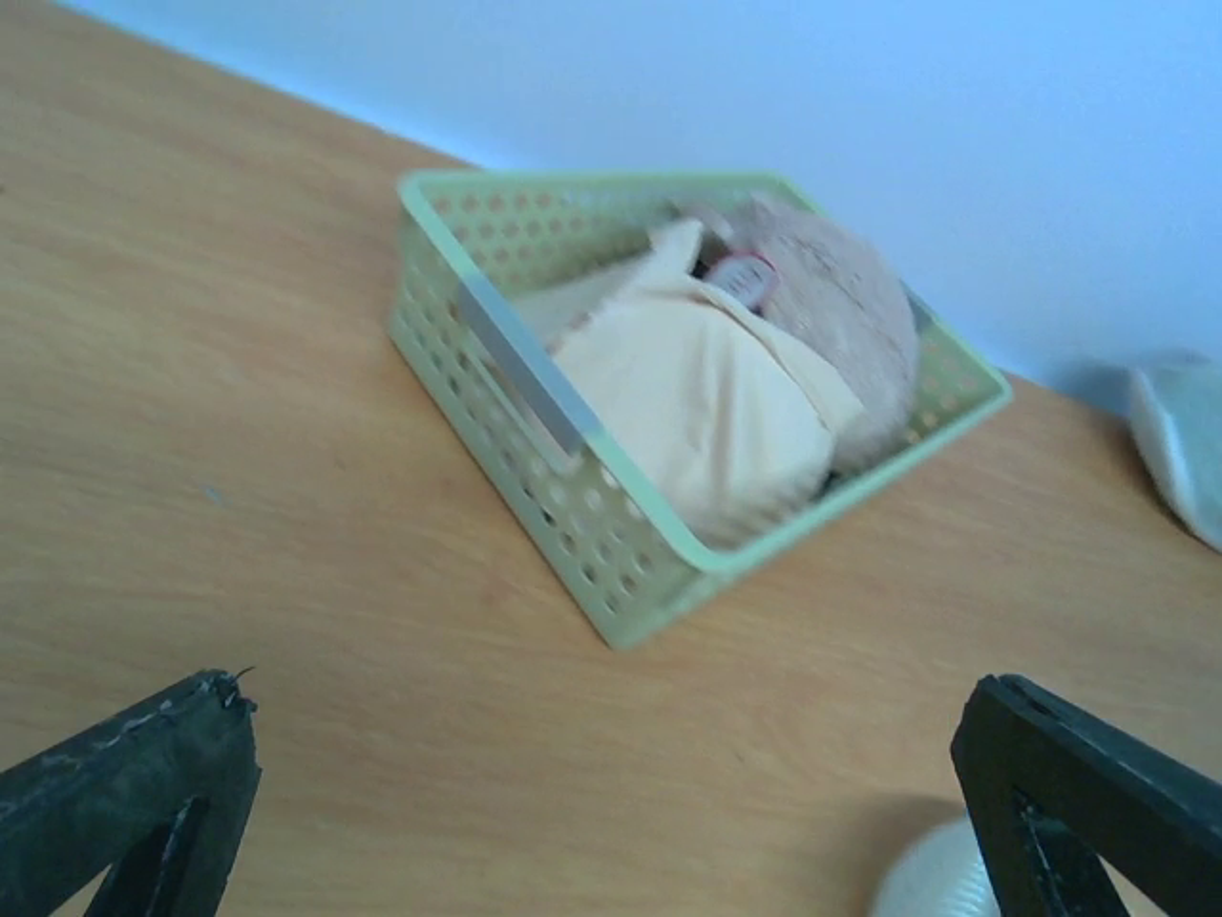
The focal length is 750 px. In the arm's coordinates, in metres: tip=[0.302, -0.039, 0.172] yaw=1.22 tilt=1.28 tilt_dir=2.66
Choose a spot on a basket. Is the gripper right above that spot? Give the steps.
Basket: pixel (615, 545)
Going straight down, the gripper lands: below the image
Offset right in the image: about 0.052 m
Offset up in the image: about 0.129 m
Image right, in the arm's axes = (cos(yaw), sin(yaw)) = (cos(1.22), sin(1.22)) = (0.344, 0.939)
Image up, in the arm's axes = (-sin(yaw), cos(yaw)) = (-0.939, 0.344)
Move = offset right * image right + offset up * image up = 0.052 * (0.344, 0.939) + 0.129 * (-0.939, 0.344) = (-0.103, 0.093) m
New position = tip + move = (0.302, -0.039) + (-0.103, 0.093) = (0.199, 0.054) m
Length of the move = sqrt((-0.103)^2 + 0.093^2) = 0.139 m
Lined up (within 0.02 m)? 0.139 >= 0.02, so no
